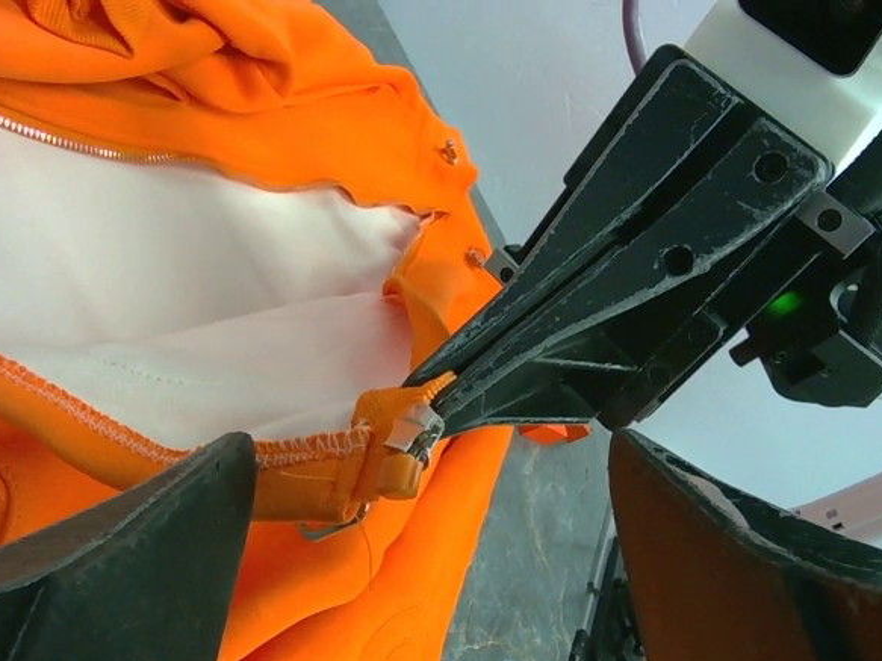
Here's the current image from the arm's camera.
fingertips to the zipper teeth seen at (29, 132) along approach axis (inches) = 7
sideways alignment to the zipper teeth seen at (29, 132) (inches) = left 7
